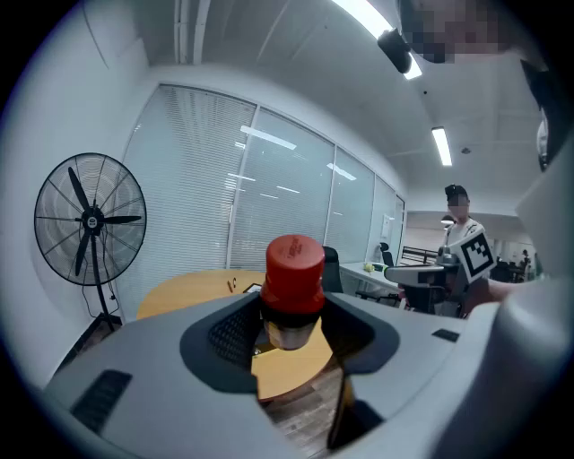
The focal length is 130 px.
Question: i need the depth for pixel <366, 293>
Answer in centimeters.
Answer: 114.7

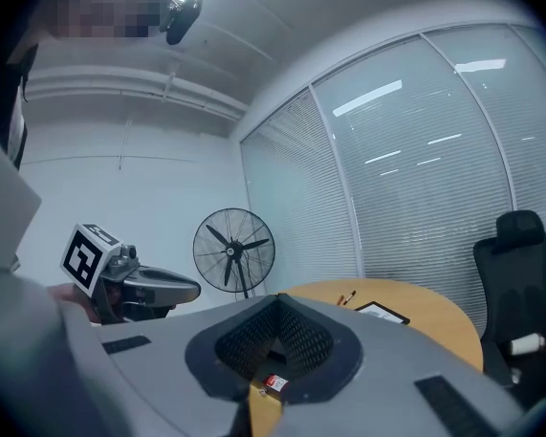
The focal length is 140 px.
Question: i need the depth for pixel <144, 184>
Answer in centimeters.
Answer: 118.5

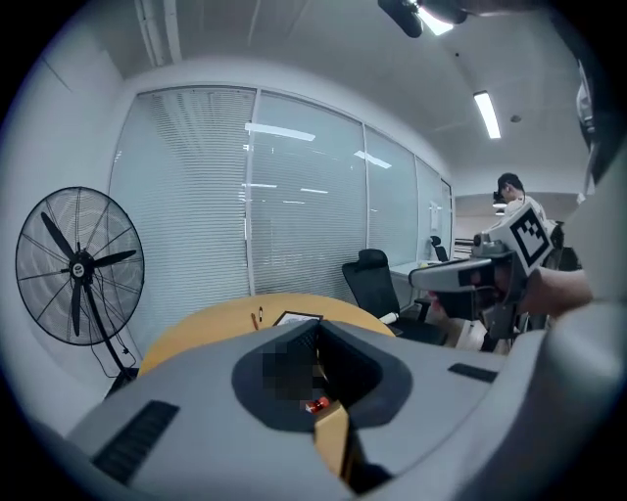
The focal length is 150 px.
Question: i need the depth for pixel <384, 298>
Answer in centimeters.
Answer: 115.8

